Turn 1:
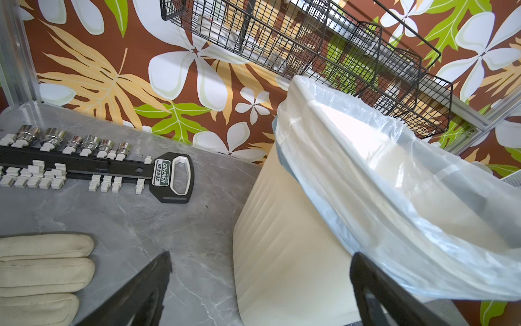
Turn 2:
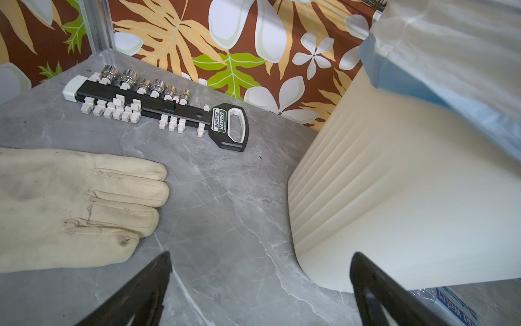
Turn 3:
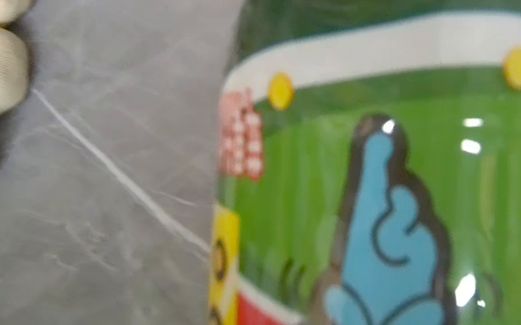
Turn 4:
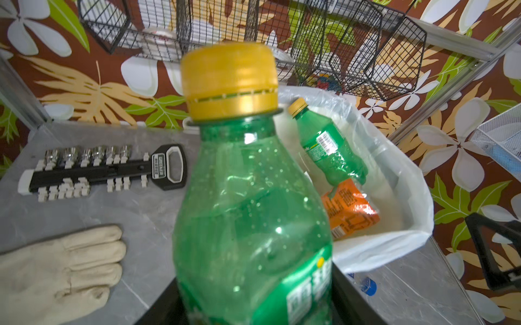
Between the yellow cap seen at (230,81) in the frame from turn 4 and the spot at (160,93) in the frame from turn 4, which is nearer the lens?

yellow cap seen at (230,81) in the frame from turn 4

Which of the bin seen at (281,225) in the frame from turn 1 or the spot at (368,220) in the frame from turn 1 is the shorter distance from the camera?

spot at (368,220) in the frame from turn 1

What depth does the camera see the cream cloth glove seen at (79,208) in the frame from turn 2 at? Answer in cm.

21.0

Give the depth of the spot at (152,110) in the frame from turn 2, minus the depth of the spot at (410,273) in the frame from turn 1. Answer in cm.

24.0

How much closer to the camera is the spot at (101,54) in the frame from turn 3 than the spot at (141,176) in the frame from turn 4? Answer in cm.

23.3

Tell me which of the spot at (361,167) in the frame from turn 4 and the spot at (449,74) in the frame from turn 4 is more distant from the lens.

spot at (449,74) in the frame from turn 4

